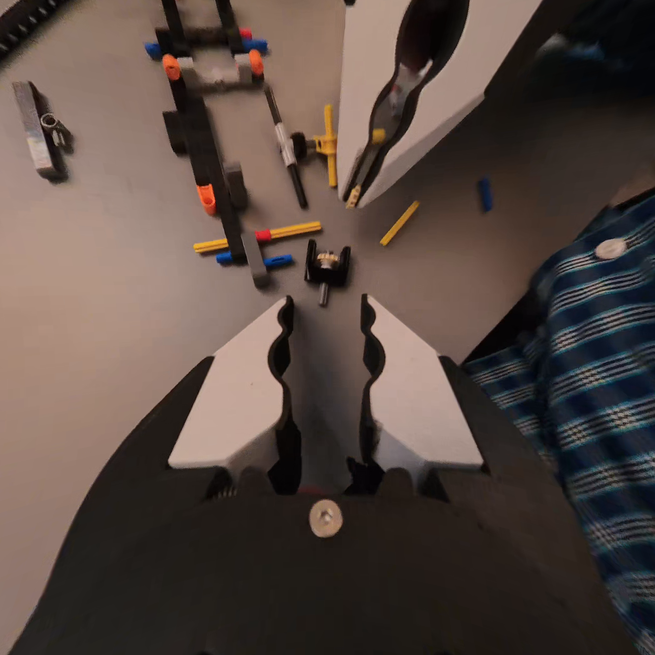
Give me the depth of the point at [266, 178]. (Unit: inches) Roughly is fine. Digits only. 7
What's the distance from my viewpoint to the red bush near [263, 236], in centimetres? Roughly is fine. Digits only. 15
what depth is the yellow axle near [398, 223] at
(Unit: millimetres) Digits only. 174
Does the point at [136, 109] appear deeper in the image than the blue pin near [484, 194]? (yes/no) no
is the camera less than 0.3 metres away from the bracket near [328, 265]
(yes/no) yes
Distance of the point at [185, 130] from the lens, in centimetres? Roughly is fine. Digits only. 16
